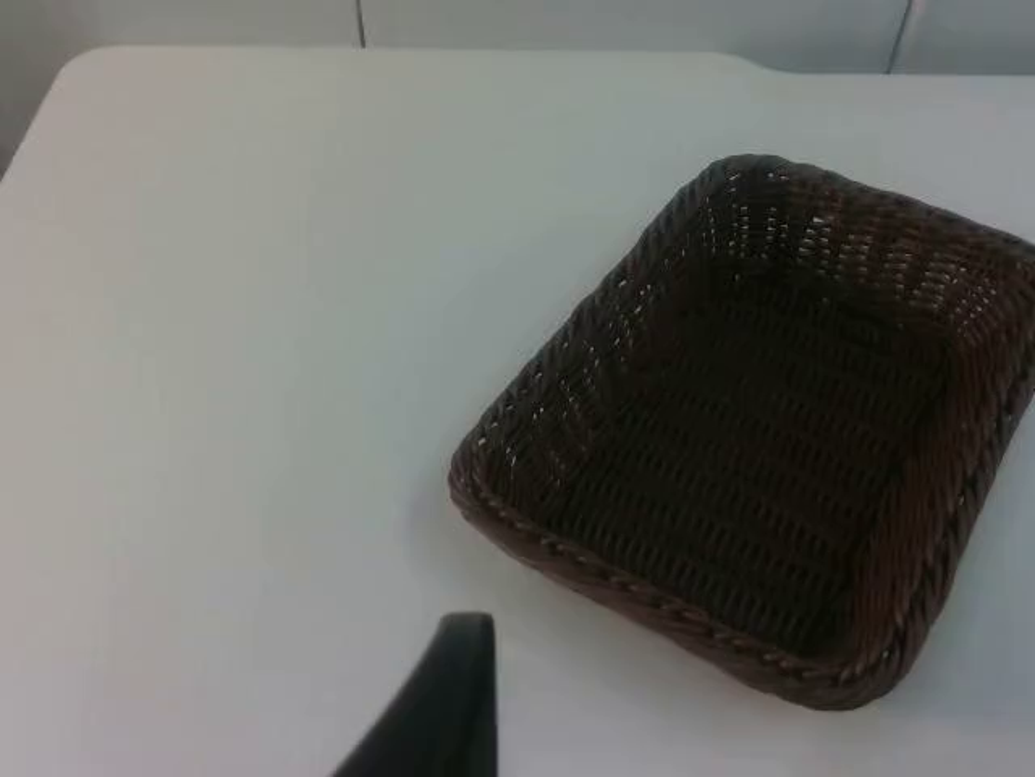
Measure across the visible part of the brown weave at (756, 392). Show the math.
Actual size ≈ 19.5 cm
Edge pixels: (585, 299), (977, 512)
Size in pixels = √((977 - 585)² + (512 - 299)²) = 446 px
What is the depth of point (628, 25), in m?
0.73
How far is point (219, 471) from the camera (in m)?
0.48
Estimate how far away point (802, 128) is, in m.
0.68
